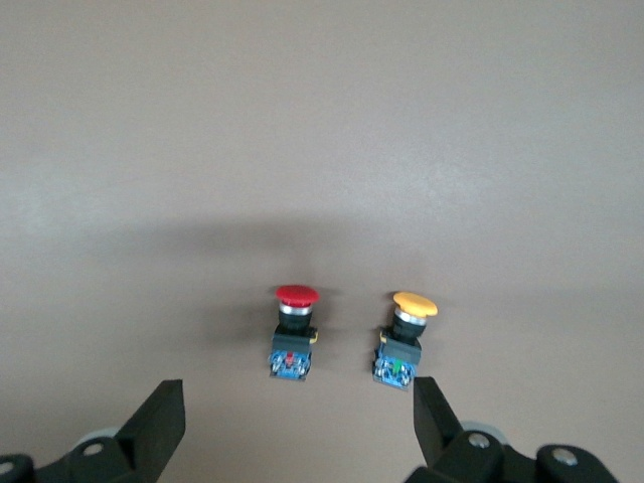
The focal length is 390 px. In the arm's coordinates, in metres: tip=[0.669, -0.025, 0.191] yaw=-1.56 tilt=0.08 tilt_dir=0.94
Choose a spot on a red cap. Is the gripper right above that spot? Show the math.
Red cap: pixel (294, 296)
Where the gripper would land: (324, 293)
Gap right in the image ≈ -0.024 m
Gap up in the image ≈ 0.003 m
Image right, in the arm's axes = (cos(yaw), sin(yaw)) = (cos(-1.56), sin(-1.56)) = (0.011, -1.000)
Image up, in the arm's axes = (-sin(yaw), cos(yaw)) = (1.000, 0.011)
Move = gap right * image right + gap up * image up = -0.024 * (0.011, -1.000) + 0.003 * (1.000, 0.011) = (0.003, 0.024) m
Goal = tip + move = (0.669, -0.025) + (0.003, 0.024) = (0.672, -0.001) m
Distance to move = sqrt(0.003^2 + 0.024^2) = 0.024 m
Lined up (within 0.02 m)? 0.024 >= 0.02, so no
